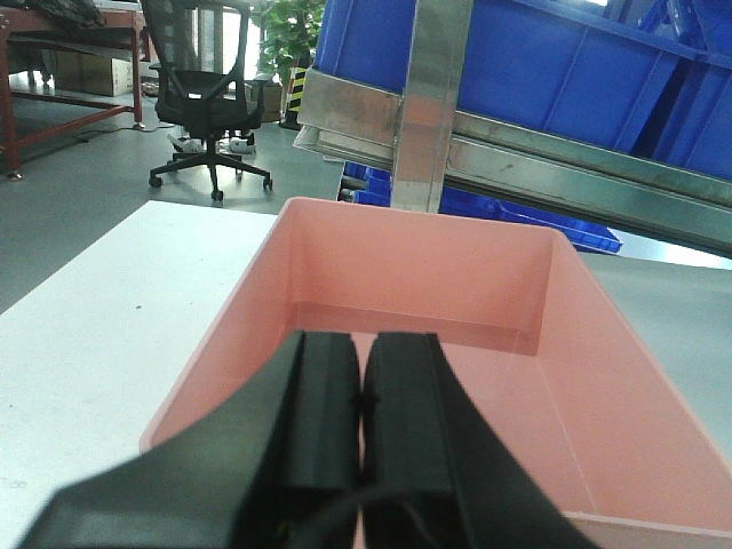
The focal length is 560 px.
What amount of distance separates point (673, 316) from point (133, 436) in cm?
51.7

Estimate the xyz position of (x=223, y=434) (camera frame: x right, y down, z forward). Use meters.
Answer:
(-0.017, 0.024, 0.076)

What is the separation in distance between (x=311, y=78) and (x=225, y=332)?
500 mm

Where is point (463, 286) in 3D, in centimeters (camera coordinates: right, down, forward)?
(9.9, 3.4, 51.3)

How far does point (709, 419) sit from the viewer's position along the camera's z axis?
43.7 centimetres

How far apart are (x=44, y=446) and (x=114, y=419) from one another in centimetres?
4.1

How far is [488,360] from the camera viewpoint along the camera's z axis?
0.474m

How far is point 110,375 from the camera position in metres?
0.401

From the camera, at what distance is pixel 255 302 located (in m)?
0.380

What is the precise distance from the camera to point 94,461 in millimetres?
331

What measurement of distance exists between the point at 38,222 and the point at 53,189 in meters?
0.357

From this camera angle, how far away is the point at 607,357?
37.0cm

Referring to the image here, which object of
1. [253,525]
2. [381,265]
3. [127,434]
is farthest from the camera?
[381,265]

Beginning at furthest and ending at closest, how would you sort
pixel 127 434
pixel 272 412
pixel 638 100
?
pixel 638 100
pixel 127 434
pixel 272 412

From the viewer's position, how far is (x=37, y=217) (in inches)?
80.10

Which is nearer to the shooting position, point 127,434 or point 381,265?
point 127,434

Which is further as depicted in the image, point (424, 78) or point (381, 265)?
point (424, 78)

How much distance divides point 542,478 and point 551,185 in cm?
48.5

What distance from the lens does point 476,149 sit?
73.4 cm

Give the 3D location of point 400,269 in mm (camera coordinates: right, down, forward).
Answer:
(42, 19, 510)

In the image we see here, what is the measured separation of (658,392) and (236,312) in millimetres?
237

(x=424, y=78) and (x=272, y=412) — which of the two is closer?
(x=272, y=412)

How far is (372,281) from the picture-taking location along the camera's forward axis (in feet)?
1.691
